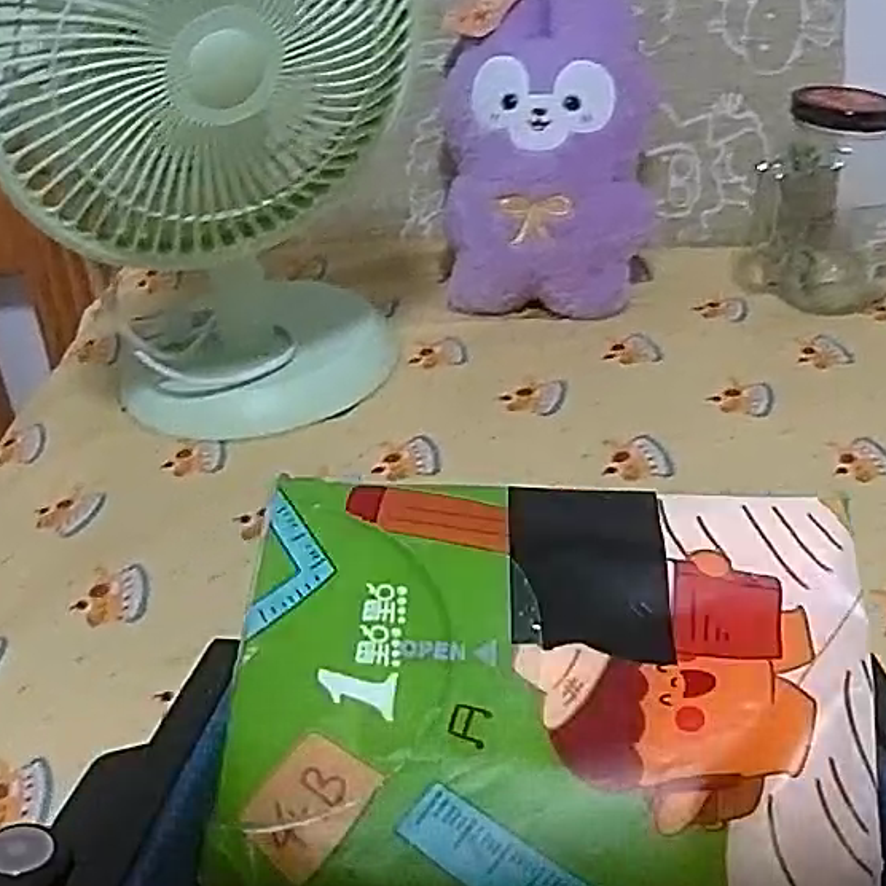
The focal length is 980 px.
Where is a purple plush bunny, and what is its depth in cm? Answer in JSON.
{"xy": [545, 105], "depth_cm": 60.0}
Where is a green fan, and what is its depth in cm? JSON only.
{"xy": [192, 19], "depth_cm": 37.8}
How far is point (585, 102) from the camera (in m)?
0.601
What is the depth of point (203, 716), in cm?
9.8
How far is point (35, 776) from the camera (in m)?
0.324
